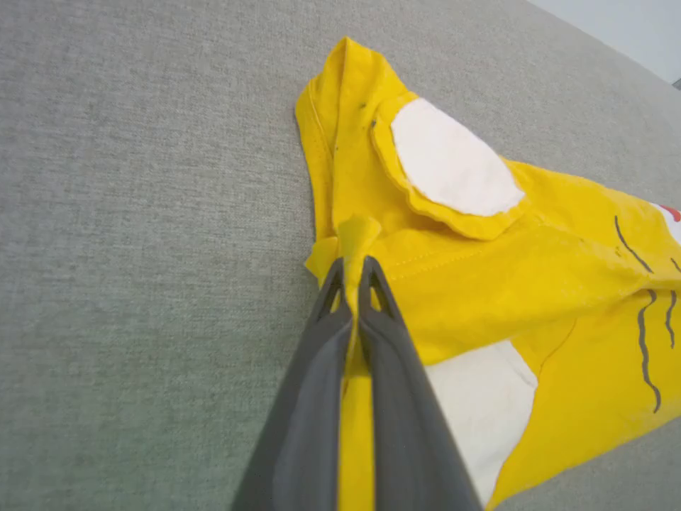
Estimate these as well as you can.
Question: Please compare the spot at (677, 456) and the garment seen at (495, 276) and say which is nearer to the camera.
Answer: the garment seen at (495, 276)

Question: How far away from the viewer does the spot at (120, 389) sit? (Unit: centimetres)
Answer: 10.6 centimeters

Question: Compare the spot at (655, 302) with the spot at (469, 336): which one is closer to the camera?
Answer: the spot at (469, 336)

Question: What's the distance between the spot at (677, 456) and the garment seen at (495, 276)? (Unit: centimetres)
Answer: 20.2 centimeters

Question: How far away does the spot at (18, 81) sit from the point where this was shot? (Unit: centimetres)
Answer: 11.8 centimeters

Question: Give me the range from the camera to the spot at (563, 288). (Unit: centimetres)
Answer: 14.3 centimeters

